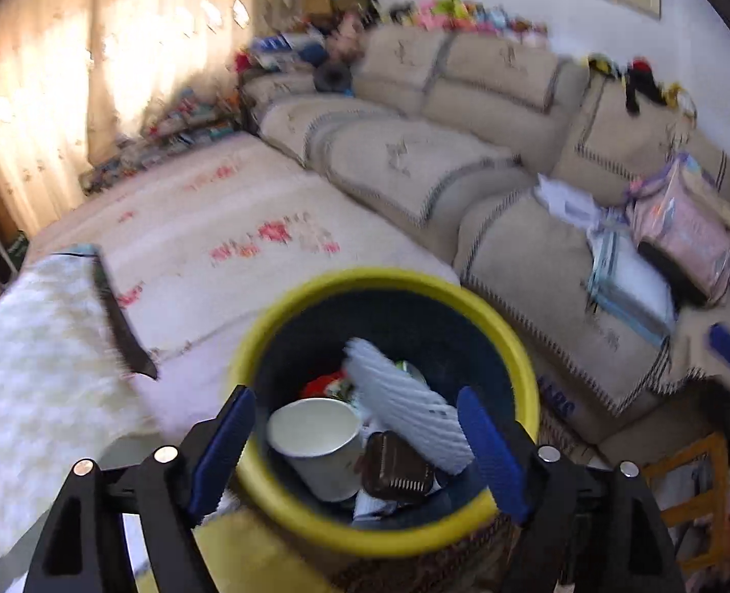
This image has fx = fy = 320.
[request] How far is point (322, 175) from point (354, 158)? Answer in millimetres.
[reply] Approximately 335 millimetres.
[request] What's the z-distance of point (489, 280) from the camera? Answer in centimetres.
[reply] Approximately 82.5 centimetres.
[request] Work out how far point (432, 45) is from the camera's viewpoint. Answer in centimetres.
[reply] Approximately 122.5 centimetres.
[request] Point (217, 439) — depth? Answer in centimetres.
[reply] Approximately 7.4 centimetres.
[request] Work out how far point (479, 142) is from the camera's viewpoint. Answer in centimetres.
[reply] Approximately 108.7 centimetres.
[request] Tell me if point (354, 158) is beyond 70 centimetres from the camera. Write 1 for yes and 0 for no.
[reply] 1
